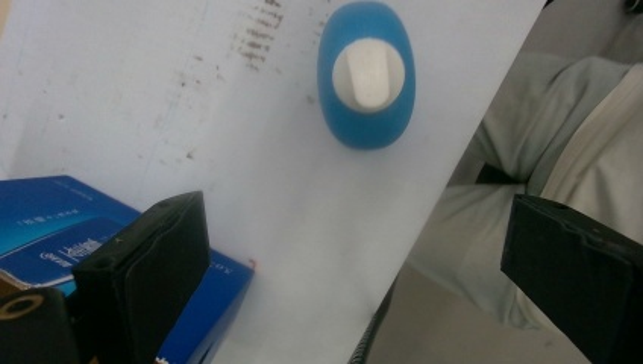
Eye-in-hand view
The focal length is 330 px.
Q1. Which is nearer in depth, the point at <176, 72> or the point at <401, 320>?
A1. The nearer to the camera, of the point at <176, 72> and the point at <401, 320>, is the point at <176, 72>.

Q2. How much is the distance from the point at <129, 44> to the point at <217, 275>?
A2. As the crow flies, the point at <129, 44> to the point at <217, 275> is 0.261 m.

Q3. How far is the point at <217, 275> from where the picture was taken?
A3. The z-distance from the camera to the point at <217, 275> is 0.331 m.

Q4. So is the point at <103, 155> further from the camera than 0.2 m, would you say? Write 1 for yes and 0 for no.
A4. 1

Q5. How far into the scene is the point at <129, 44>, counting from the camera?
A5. The photo places the point at <129, 44> at a depth of 0.349 m.

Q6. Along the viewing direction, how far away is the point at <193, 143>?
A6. Measured from the camera, the point at <193, 143> is 0.357 m away.

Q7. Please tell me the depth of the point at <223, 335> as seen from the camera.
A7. The point at <223, 335> has a depth from the camera of 0.344 m.

